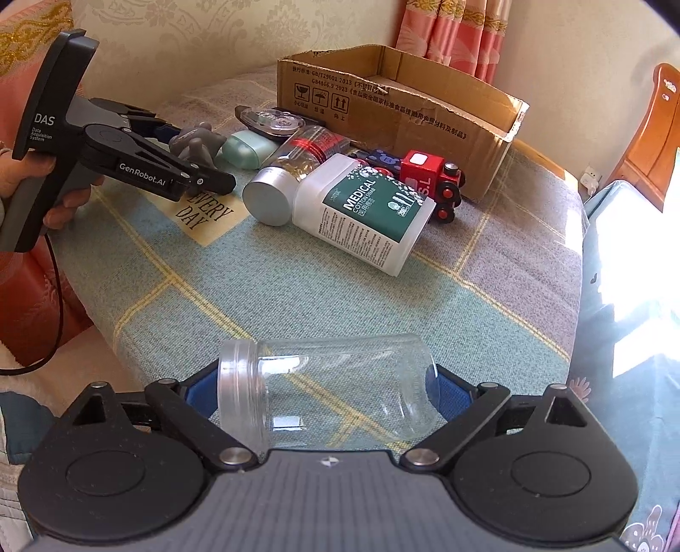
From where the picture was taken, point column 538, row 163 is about 14.8 in away.
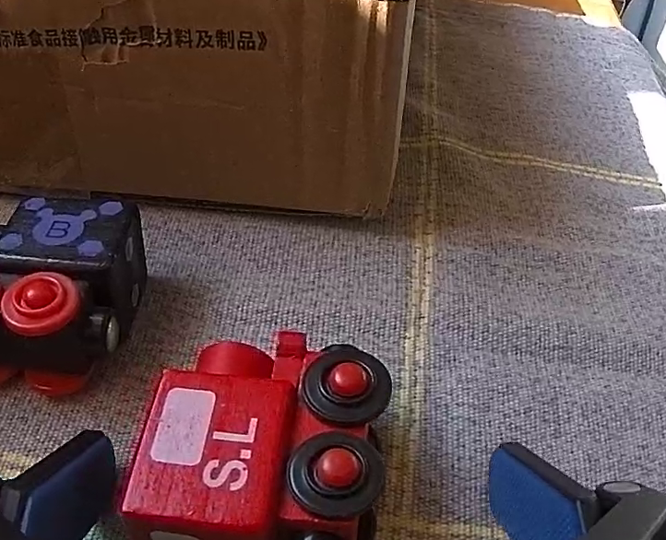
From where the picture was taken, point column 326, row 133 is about 7.6 in away.
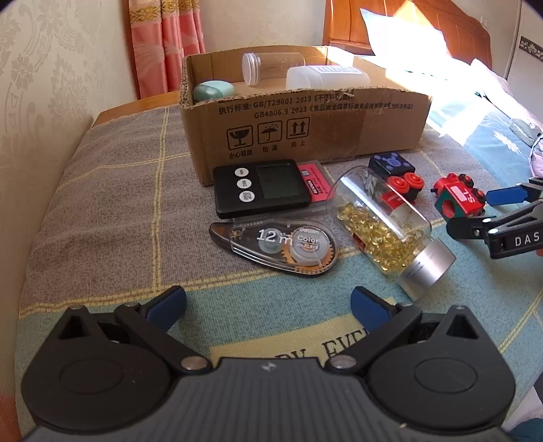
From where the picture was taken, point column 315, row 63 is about 14.9 in away.
